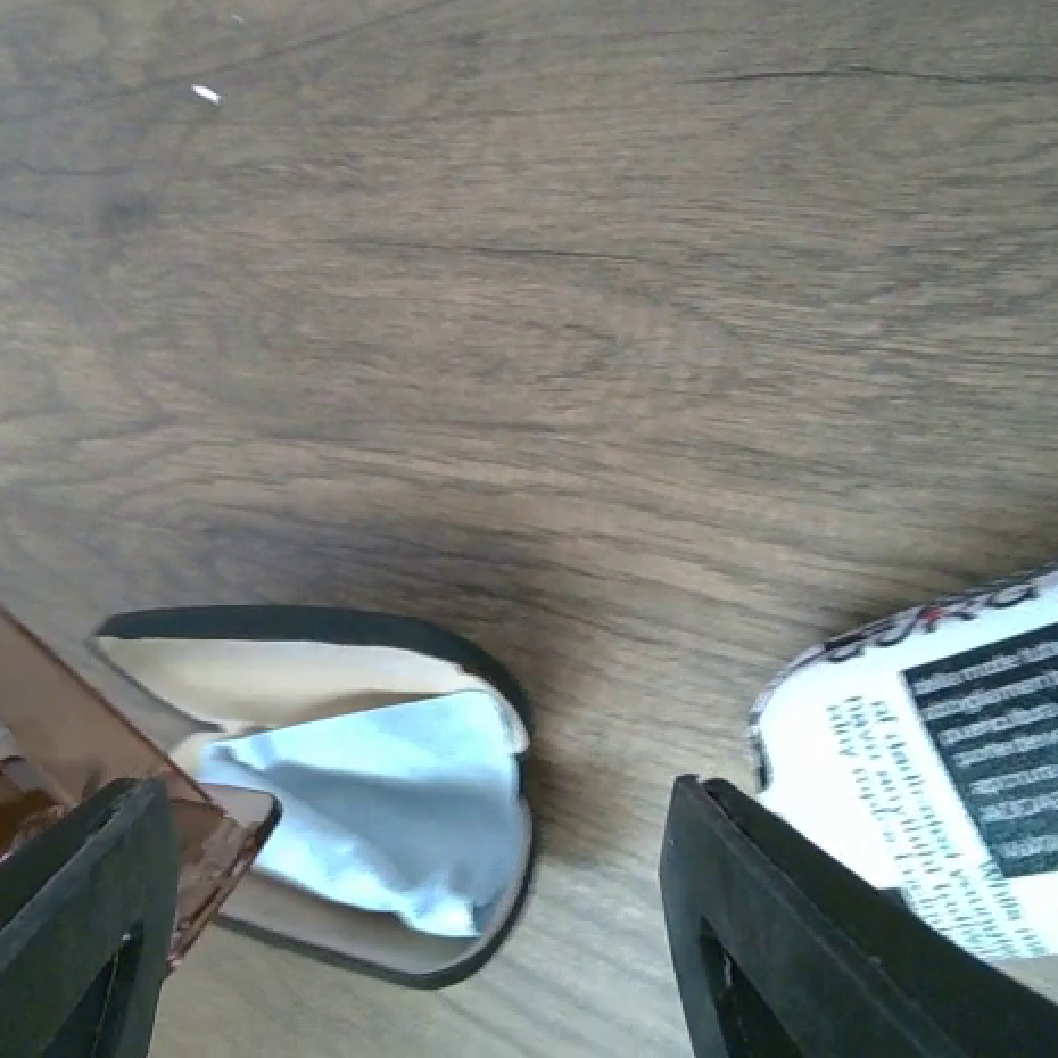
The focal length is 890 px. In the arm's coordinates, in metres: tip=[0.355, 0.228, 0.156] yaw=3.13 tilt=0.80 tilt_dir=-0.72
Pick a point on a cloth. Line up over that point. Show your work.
Cloth: at (401, 824)
Going straight down, the gripper lands at: (755, 699)
Offset right in the image ≈ -0.100 m
Offset up in the image ≈ -0.046 m
Image right, in the arm's axes = (cos(yaw), sin(yaw)) = (cos(3.13), sin(3.13)) = (-1.000, 0.012)
Image up, in the arm's axes = (-sin(yaw), cos(yaw)) = (-0.012, -1.000)
Move = offset right × image right + offset up × image up = -0.100 × (-1.000, 0.012) + (-0.046) × (-0.012, -1.000) = (0.101, 0.045) m
New position = tip + move = (0.355, 0.228) + (0.101, 0.045) = (0.456, 0.273) m
Length of the move = √(0.101² + 0.045²) = 0.111 m
Lined up before moving (within 0.02 m)? 0.111 ≥ 0.02, so no
